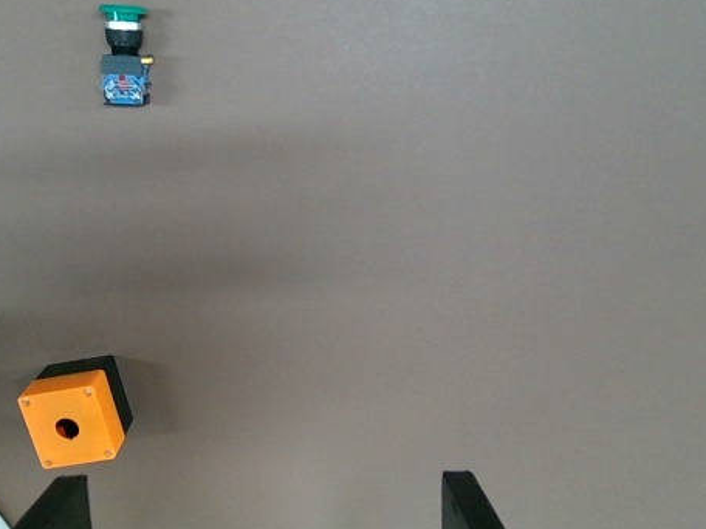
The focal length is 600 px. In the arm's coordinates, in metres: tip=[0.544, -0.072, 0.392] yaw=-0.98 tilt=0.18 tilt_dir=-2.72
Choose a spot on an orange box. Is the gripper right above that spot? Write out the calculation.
Orange box: pixel (76, 409)
Where the gripper would land: (301, 202)
Offset right in the image ≈ -0.205 m
Offset up in the image ≈ -0.176 m
Image right, in the arm's axes = (cos(yaw), sin(yaw)) = (cos(-0.98), sin(-0.98)) = (0.557, -0.830)
Image up, in the arm's axes = (-sin(yaw), cos(yaw)) = (0.830, 0.557)
Move = offset right × image right + offset up × image up = -0.205 × (0.557, -0.830) + (-0.176) × (0.830, 0.557) = (-0.260, 0.072) m
Target = tip + move = (0.544, -0.072) + (-0.260, 0.072) = (0.284, 0.000) m
Length of the move = √((-0.260)² + 0.072²) = 0.270 m
Lined up (within 0.02 m)? 0.270 ≥ 0.02, so no
